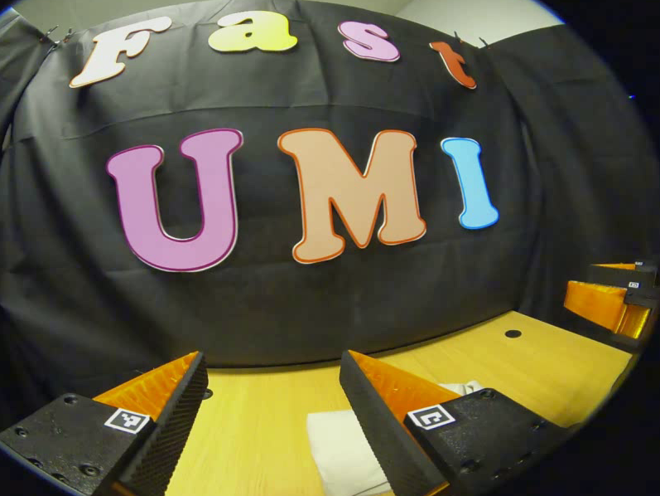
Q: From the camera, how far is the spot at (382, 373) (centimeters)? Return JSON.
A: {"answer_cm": 11.4}
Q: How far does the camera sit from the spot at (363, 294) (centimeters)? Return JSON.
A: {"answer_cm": 60.0}
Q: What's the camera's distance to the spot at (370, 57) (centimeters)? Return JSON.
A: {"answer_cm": 50.7}
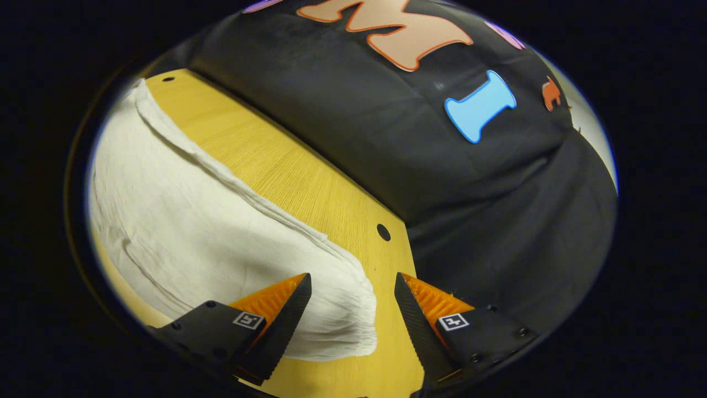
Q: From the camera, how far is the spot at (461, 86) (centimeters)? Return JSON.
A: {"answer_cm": 27.4}
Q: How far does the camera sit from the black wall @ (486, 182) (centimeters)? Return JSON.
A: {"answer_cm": 52.0}
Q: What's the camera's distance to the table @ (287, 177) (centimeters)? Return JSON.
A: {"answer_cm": 31.4}
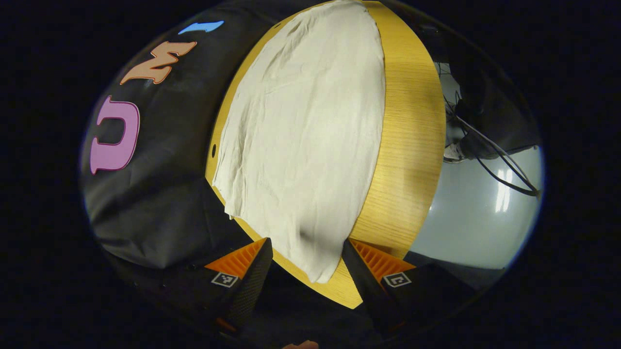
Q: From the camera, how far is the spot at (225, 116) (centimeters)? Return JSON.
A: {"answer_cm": 47.7}
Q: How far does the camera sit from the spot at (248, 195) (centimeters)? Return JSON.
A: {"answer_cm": 25.5}
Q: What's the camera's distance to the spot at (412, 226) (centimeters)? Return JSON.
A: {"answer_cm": 9.6}
